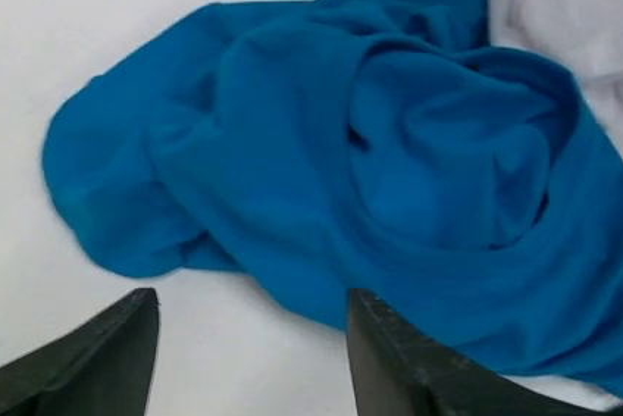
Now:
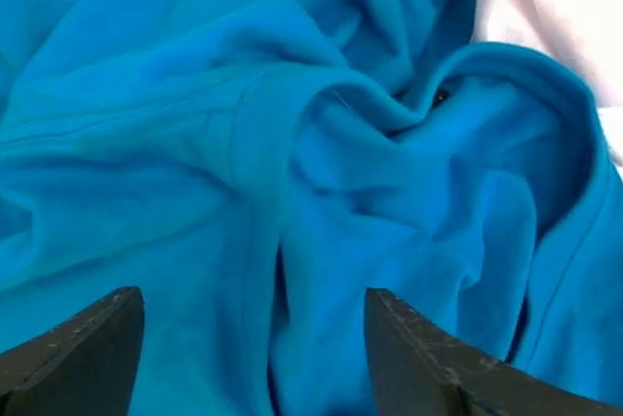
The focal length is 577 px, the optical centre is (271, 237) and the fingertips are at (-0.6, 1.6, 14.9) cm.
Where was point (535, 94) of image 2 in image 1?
[538, 86]
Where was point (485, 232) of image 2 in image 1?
[512, 152]
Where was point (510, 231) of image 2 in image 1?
[530, 154]
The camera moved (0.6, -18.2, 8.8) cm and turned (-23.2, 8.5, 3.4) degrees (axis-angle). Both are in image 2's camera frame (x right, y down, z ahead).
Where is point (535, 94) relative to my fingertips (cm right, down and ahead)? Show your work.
Match in image 1: (538, 86)
Lens distortion: small
With the camera's turn undone = (538, 86) rotated by (23.2, -8.5, -3.4) degrees = (467, -208)
Disparity in y = -208 − 94 = -302 px
Pixels from centre = -208 − 237 = -445 px
Depth = (focal length × move down − pixels from centre × move ahead) / disparity = (577 × (-18.2) − (-445) × 8.8) / (-302) = (-10501.4 − (-3916)) / (-302) = -6585.4 / (-302) = 21.8 cm
Right of the camera = (x − centre x) × depth / focal length = (535 − 271) × 21.8 / 577 = 10.0 cm
Down from the camera = (y − centre y) × depth / focal length = (94 − 237) × 21.8 / 577 = -5.4 cm
Offset = (right, down, depth) − fingertips = (10.0, -5.4, 21.8) − (-0.6, 1.6, 14.9) = (10.6, -7.0, 6.9) cm
Is that point where the fingertips would close? no
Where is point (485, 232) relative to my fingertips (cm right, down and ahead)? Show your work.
Match in image 1: (512, 152)
Lens distortion: small
With the camera's turn undone = (512, 152) rotated by (23.2, -8.5, -3.4) degrees = (432, -120)
Disparity in y = -120 − 232 = -352 px
Pixels from centre = -120 − 237 = -357 px
Depth = (focal length × move down − pixels from centre × move ahead) / disparity = (577 × (-18.2) − (-357) × 8.8) / (-352) = (-10501.4 − (-3141.6)) / (-352) = -7359.8 / (-352) = 20.9 cm
Right of the camera = (x − centre x) × depth / focal length = (485 − 271) × 20.9 / 577 = 7.8 cm
Down from the camera = (y − centre y) × depth / focal length = (232 − 237) × 20.9 / 577 = -0.2 cm
Offset = (right, down, depth) − fingertips = (7.8, -0.2, 20.9) − (-0.6, 1.6, 14.9) = (8.4, -1.8, 6.0) cm
Is that point where the fingertips would close? no
